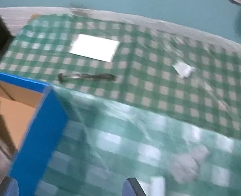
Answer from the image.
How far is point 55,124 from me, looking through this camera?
30.9 cm from the camera.
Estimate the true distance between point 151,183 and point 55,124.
Roughly 17.3 cm in a straight line.
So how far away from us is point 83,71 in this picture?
I'd say 82.9 cm.
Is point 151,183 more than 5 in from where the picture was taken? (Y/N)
Y
